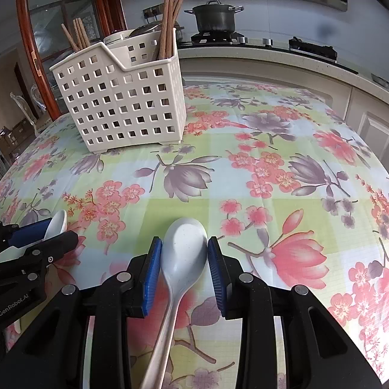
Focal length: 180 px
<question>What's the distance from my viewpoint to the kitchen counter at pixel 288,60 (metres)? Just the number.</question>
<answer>0.400</answer>
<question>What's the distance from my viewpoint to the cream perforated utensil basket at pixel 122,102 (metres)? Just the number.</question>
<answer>0.182</answer>
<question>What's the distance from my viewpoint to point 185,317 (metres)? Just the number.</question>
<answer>0.101</answer>
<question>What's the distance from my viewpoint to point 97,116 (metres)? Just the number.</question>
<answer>0.195</answer>
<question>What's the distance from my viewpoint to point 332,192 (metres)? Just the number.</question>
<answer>0.155</answer>
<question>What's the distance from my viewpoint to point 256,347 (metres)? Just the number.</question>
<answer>0.041</answer>
